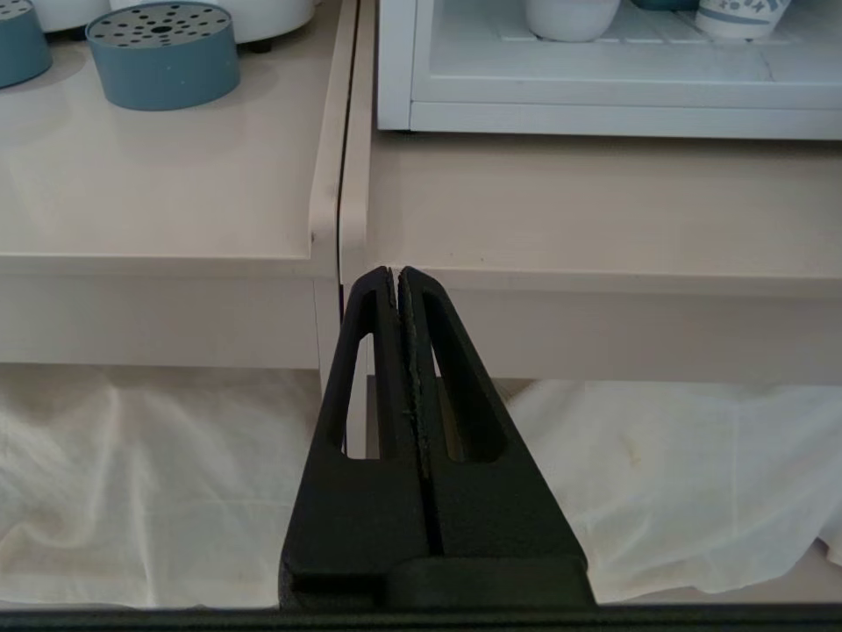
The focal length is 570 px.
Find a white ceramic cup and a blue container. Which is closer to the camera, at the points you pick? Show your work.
White ceramic cup: pixel (567, 27), depth: about 39.4 cm
Blue container: pixel (165, 49), depth: about 43.5 cm
Depths: 39.4 < 43.5
Closer to the camera: white ceramic cup
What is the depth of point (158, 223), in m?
0.34
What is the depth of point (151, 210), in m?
0.35
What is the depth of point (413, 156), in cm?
39.6
